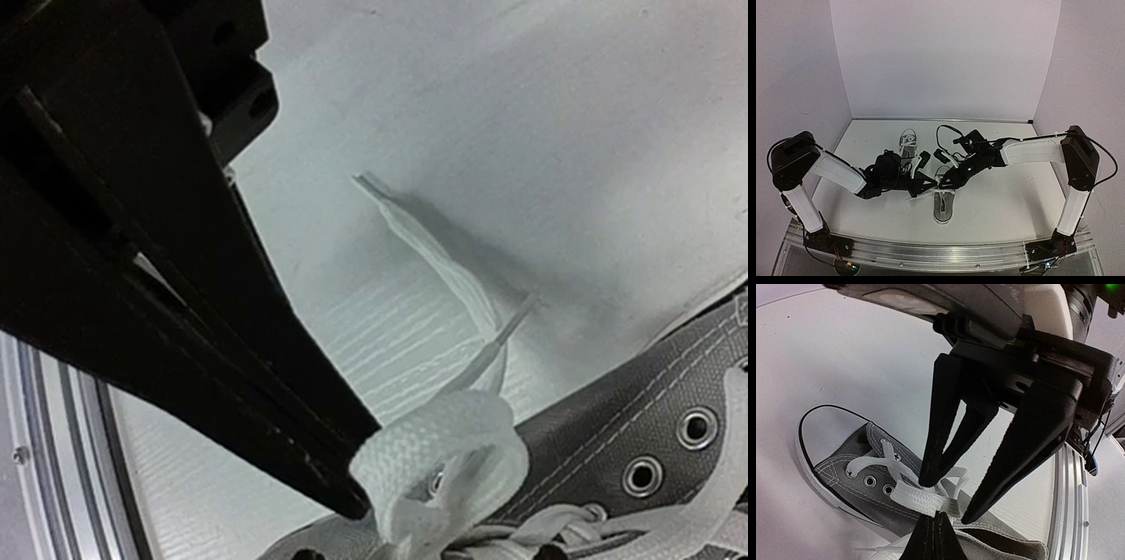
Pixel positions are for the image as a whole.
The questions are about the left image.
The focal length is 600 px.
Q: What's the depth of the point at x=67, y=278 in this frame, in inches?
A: ~2.9 in
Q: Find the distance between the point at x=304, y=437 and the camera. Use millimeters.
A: ~87 mm
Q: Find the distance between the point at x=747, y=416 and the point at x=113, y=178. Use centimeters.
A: ~11.3 cm
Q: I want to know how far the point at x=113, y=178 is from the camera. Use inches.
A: ~2.9 in
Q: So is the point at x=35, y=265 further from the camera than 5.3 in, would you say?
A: No
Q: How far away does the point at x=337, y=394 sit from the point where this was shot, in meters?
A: ~0.087 m
